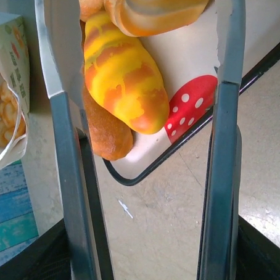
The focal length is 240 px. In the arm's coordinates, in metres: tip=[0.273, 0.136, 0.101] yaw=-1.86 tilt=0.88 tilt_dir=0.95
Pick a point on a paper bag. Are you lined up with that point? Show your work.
Paper bag: at (13, 57)
Where the gripper would land if lowered vertically: (151, 220)
Offset right in the image ≈ -0.338 m
Offset up in the image ≈ 0.092 m
Image right, in the arm's axes = (cos(yaw), sin(yaw)) = (cos(-1.86), sin(-1.86)) = (-0.285, -0.958)
Image up, in the arm's axes = (-sin(yaw), cos(yaw)) = (0.958, -0.285)
Move = offset right × image right + offset up × image up = -0.338 × (-0.285, -0.958) + 0.092 × (0.958, -0.285) = (0.184, 0.298) m
New position = tip + move = (0.273, 0.136) + (0.184, 0.298) = (0.457, 0.434) m
Distance to move = √(0.184² + 0.298²) = 0.350 m
Lined up (within 0.02 m)? 0.350 ≥ 0.02, so no
